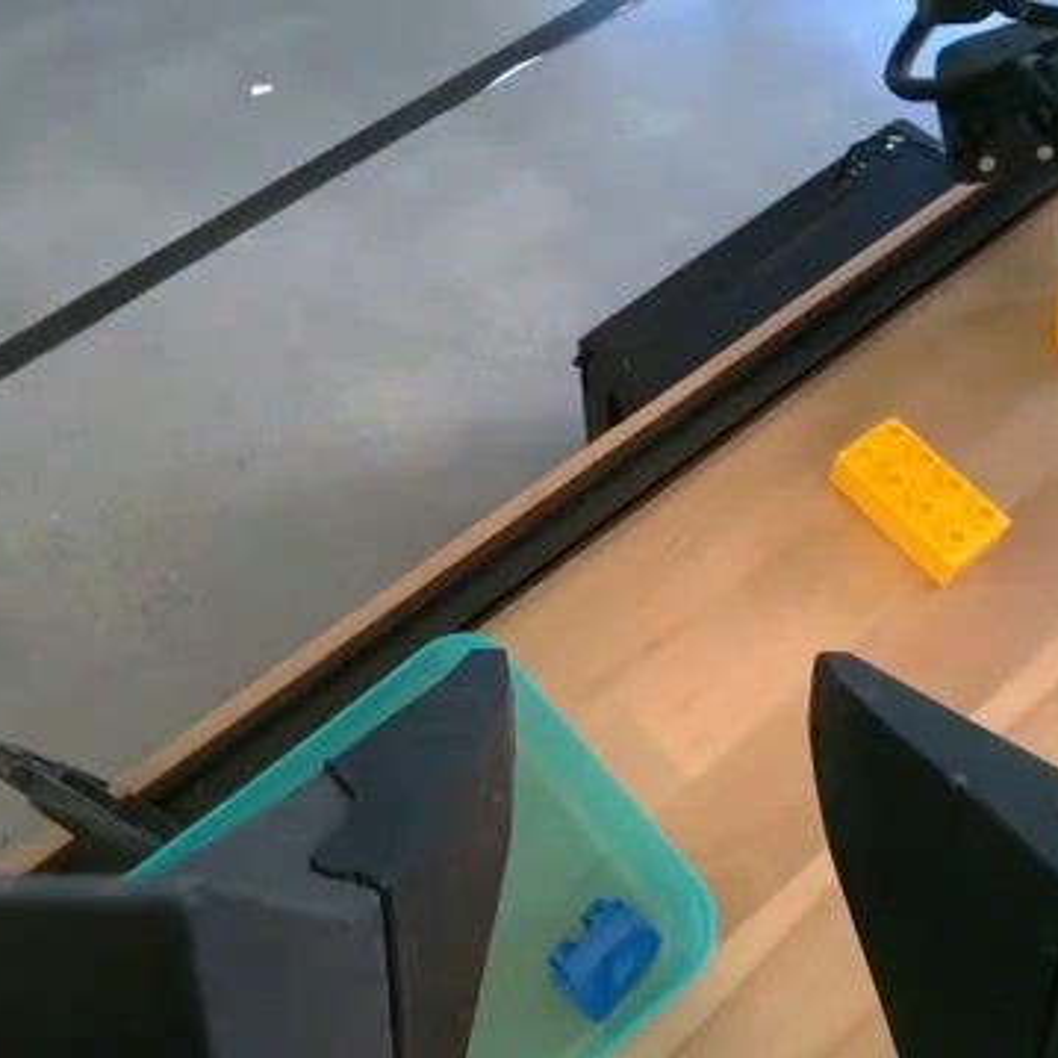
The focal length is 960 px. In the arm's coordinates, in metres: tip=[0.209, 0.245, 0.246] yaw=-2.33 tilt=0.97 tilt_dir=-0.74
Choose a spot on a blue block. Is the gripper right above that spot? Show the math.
Blue block: pixel (602, 962)
Going straight down, the gripper lands at: (633, 1018)
Gap right in the image ≈ -0.008 m
Gap up in the image ≈ 0.012 m
Image right, in the arm's axes = (cos(yaw), sin(yaw)) = (cos(-2.33), sin(-2.33)) = (-0.688, -0.725)
Image up, in the arm's axes = (-sin(yaw), cos(yaw)) = (0.725, -0.688)
Move = gap right × image right + gap up × image up = -0.008 × (-0.688, -0.725) + 0.012 × (0.725, -0.688) = (0.014, -0.002) m
New position = tip + move = (0.209, 0.245) + (0.014, -0.002) = (0.223, 0.243) m
Length of the move = √(0.014² + (-0.002)²) = 0.014 m
Lined up (within 0.02 m)? 0.014 < 0.02, so yes
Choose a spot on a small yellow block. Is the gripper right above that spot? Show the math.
Small yellow block: pixel (941, 520)
Going straight down, the gripper lands at: (633, 1018)
Gap right in the image ≈ 0.128 m
Gap up in the image ≈ 0.176 m
Image right, in the arm's axes = (cos(yaw), sin(yaw)) = (cos(-2.33), sin(-2.33)) = (-0.688, -0.725)
Image up, in the arm's axes = (-sin(yaw), cos(yaw)) = (0.725, -0.688)
Move = gap right × image right + gap up × image up = 0.128 × (-0.688, -0.725) + 0.176 × (0.725, -0.688) = (0.040, -0.214) m
New position = tip + move = (0.209, 0.245) + (0.040, -0.214) = (0.249, 0.031) m
Length of the move = √(0.040² + (-0.214)²) = 0.218 m
Lined up (within 0.02 m)? 0.218 ≥ 0.02, so no
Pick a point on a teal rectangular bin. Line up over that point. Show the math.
Teal rectangular bin: pixel (587, 853)
Going straight down, the gripper lands at: (633, 1018)
Gap right in the image ≈ -0.013 m
Gap up in the image ≈ 0.058 m
Image right, in the arm's axes = (cos(yaw), sin(yaw)) = (cos(-2.33), sin(-2.33)) = (-0.688, -0.725)
Image up, in the arm's axes = (-sin(yaw), cos(yaw)) = (0.725, -0.688)
Move = gap right × image right + gap up × image up = -0.013 × (-0.688, -0.725) + 0.058 × (0.725, -0.688) = (0.051, -0.030) m
New position = tip + move = (0.209, 0.245) + (0.051, -0.030) = (0.260, 0.215) m
Length of the move = √(0.051² + (-0.030)²) = 0.059 m
Lined up already (within 0.02 m)? 0.059 ≥ 0.02, so no
